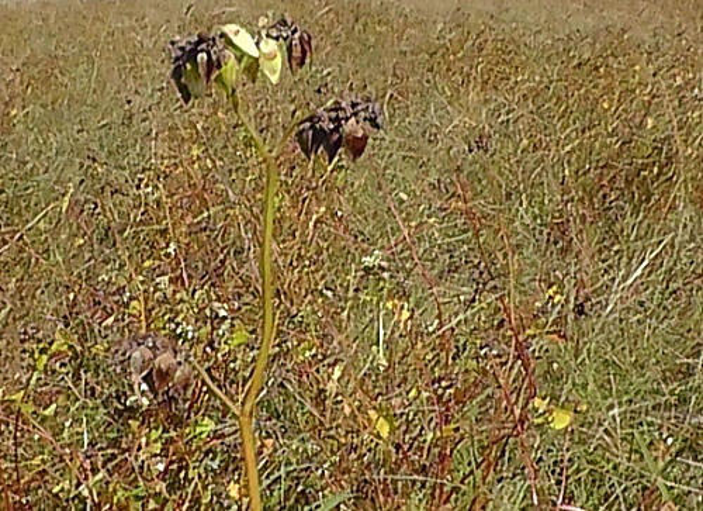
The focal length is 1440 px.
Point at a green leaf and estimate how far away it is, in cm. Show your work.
Position in the image: (270, 59)
Endpoints: (266, 37), (274, 83)
Size in pixels = sqrt((274 - 266)^2 + (83 - 37)^2) = 47 px
Physical size: about 2.3 cm
Distance = focal length * physical size / size in pixels = 1440 * 2.3 / 47 = 70.5 cm
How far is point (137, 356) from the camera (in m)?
0.707
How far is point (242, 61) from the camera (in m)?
0.696
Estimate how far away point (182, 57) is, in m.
0.707
